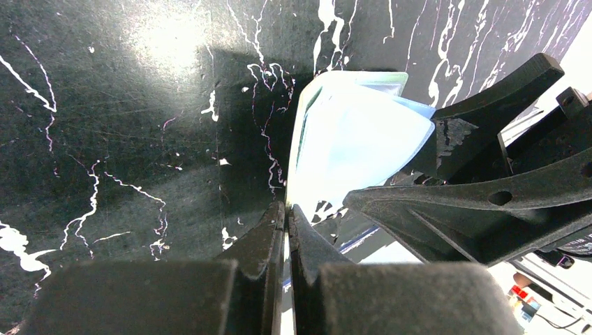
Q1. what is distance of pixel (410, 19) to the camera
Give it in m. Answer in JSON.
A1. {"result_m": 0.205}

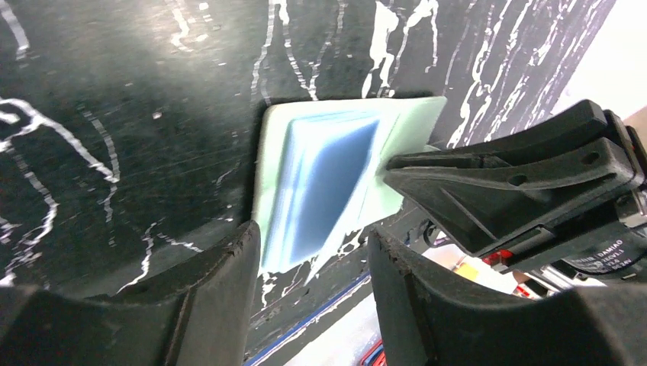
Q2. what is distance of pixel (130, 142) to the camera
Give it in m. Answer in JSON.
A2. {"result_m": 0.108}

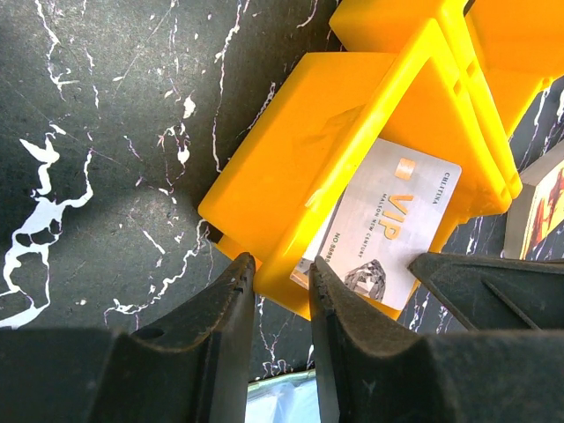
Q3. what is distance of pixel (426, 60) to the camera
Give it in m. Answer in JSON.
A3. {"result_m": 0.142}

